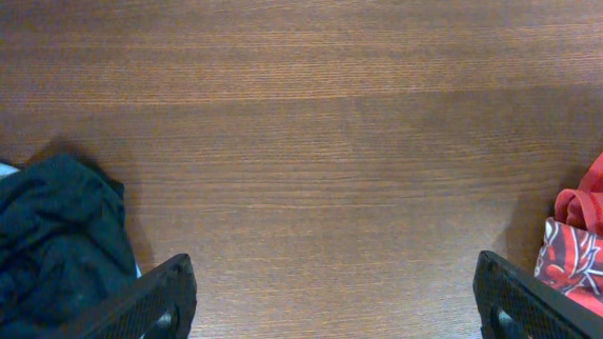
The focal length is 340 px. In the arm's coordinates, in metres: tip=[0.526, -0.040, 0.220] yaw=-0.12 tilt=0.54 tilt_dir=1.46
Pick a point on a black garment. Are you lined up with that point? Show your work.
Black garment: at (66, 254)
Going straight down, the gripper lands at: (337, 206)
Offset right in the picture ~ -0.233 m
Offset up in the picture ~ -0.042 m
Picture right, in the arm's axes = (cos(yaw), sin(yaw)) = (cos(-0.12), sin(-0.12)) = (0.993, -0.120)
Picture up, in the arm's axes = (-sin(yaw), cos(yaw)) = (0.120, 0.993)
Move = offset right * picture right + offset up * picture up = -0.233 * (0.993, -0.120) + (-0.042) * (0.120, 0.993) = (-0.236, -0.014) m
Target = tip + move = (0.526, -0.040) + (-0.236, -0.014) = (0.290, -0.054) m
Distance to move = sqrt((-0.236)**2 + (-0.014)**2) = 0.236 m
Lined up (within 0.02 m)? 0.236 >= 0.02, so no
